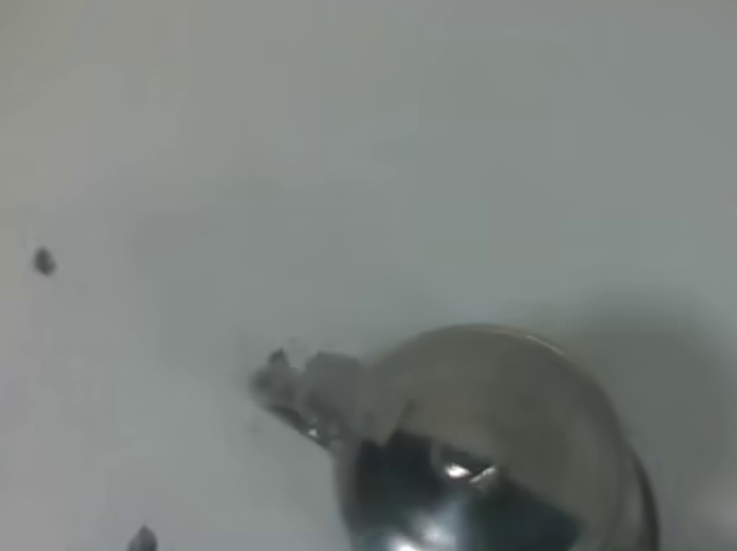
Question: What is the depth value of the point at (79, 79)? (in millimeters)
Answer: The depth is 483 millimeters.

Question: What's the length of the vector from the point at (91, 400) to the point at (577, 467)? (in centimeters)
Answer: I'd say 19.6 centimeters.

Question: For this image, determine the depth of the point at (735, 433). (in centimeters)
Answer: The point at (735, 433) sits about 39.6 centimeters away.

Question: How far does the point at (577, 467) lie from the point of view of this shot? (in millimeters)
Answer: It's 299 millimeters away.

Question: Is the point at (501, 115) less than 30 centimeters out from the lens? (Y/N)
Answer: N

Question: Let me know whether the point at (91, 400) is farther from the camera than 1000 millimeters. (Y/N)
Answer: N

